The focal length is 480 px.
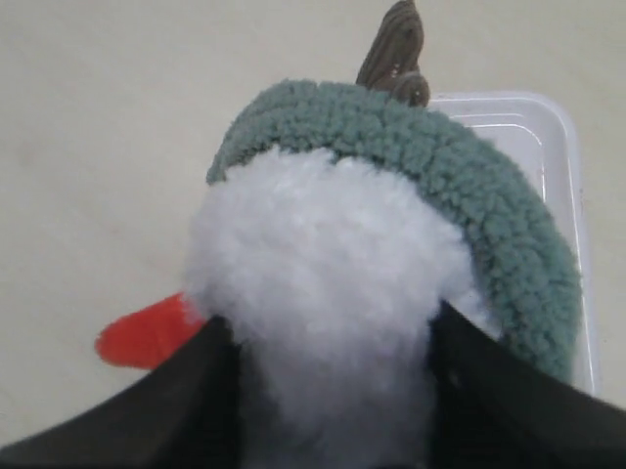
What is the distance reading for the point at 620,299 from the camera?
10.63 inches

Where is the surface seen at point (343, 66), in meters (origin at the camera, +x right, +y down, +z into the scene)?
(0.021, -0.096, 0.313)

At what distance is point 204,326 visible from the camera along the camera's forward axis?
3.87 inches

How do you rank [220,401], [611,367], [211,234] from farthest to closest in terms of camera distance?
1. [611,367]
2. [211,234]
3. [220,401]

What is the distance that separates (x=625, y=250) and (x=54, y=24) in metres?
0.394

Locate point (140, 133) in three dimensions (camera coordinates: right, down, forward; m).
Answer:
(-0.112, -0.054, 0.318)

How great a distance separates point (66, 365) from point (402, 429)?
0.259m

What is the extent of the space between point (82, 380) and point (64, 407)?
0.018m

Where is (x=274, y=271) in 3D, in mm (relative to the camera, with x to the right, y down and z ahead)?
(-8, 11, 98)

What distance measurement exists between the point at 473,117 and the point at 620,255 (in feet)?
0.373

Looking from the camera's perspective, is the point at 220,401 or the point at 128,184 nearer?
the point at 220,401

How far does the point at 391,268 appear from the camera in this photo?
0.097 metres

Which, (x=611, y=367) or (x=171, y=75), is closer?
(x=611, y=367)

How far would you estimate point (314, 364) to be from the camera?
9.3 cm

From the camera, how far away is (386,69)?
0.546ft

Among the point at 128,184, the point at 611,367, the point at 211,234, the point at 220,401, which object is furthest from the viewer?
the point at 128,184

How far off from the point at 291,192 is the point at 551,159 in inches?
9.30

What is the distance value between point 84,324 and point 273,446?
9.33 inches

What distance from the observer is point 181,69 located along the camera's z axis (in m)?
0.324

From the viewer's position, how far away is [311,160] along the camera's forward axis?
0.111m

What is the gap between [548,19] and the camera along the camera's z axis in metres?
0.307

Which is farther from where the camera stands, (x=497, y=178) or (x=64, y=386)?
(x=64, y=386)

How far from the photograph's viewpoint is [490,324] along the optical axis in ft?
0.364
